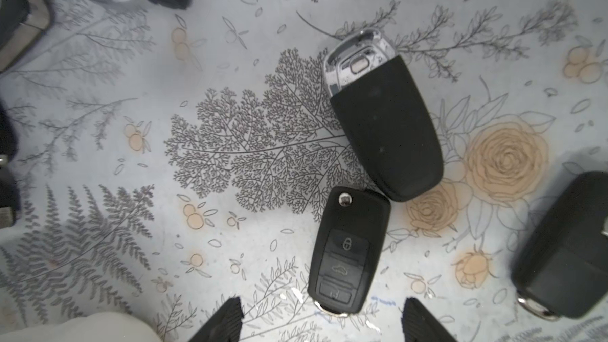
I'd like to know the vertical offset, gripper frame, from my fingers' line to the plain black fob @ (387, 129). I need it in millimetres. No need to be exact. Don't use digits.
Sixty millimetres up
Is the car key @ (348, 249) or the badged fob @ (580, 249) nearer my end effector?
The car key
